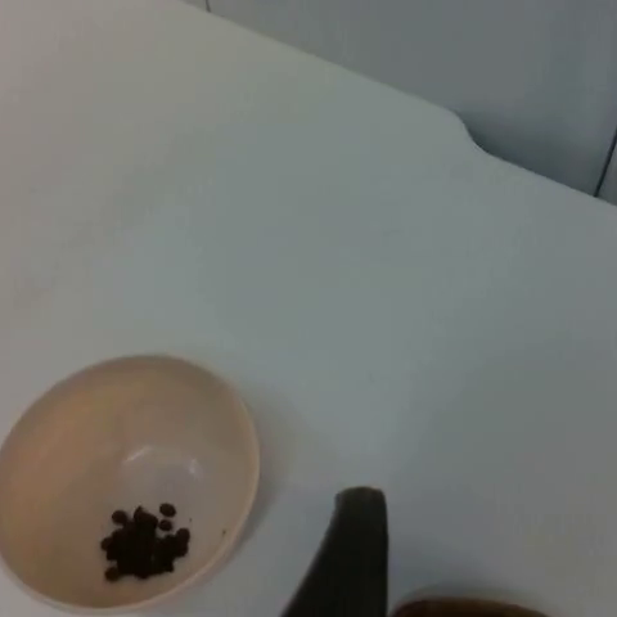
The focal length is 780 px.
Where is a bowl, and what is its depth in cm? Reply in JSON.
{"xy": [120, 478], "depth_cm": 48.3}
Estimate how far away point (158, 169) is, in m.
0.633
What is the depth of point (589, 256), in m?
0.570
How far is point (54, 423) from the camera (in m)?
0.452
